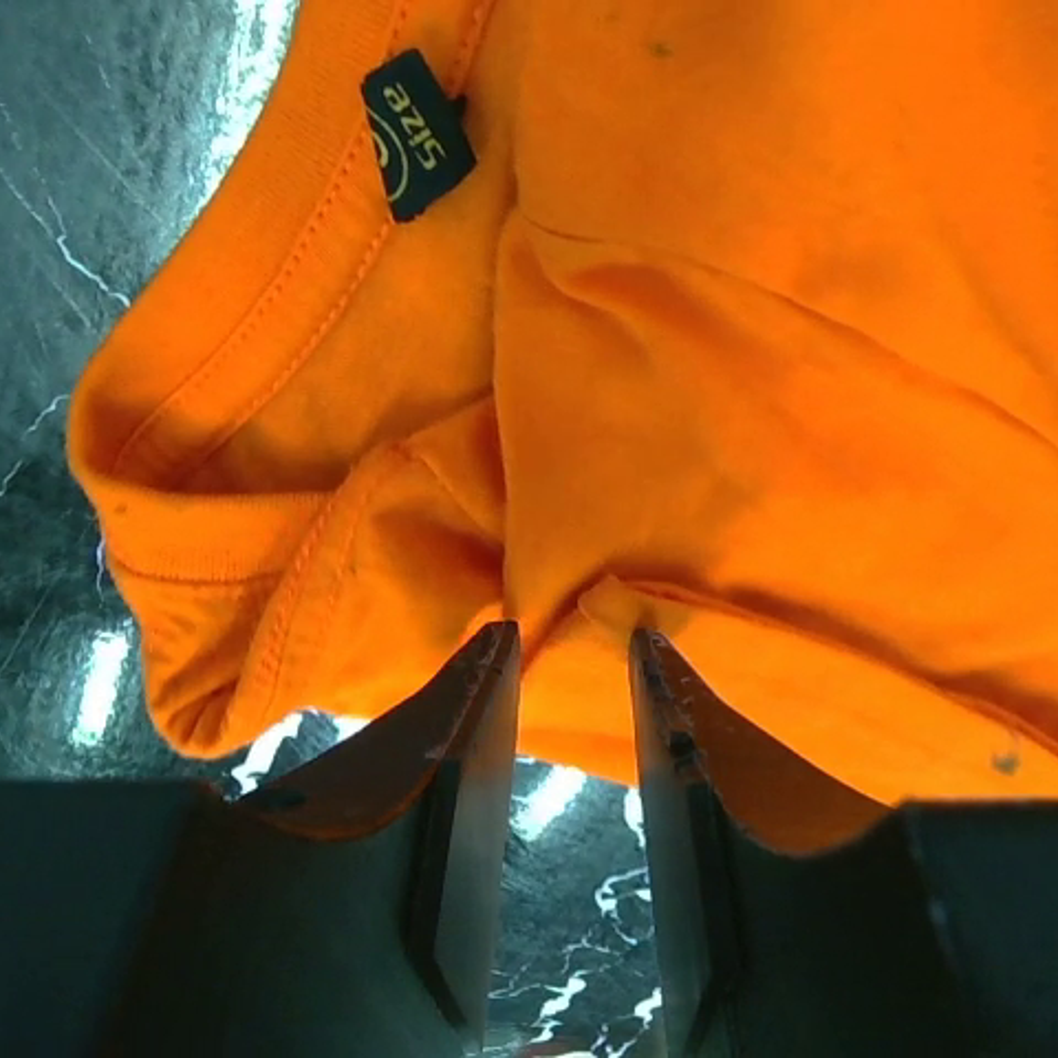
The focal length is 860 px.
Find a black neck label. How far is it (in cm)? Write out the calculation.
Position in the image: (417, 126)
Opposite edges: (374, 144), (462, 121)
Apparent span = sqrt((462 - 374)^2 + (144 - 121)^2) = 91 px
Real span: about 1.1 cm
Depth = focal length * real span / apparent span = 860 * 1.1 / 91 = 10.4 cm
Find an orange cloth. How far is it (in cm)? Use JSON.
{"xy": [834, 342], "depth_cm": 12.8}
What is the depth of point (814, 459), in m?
0.14
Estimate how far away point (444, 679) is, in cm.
11.3
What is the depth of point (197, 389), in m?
0.13
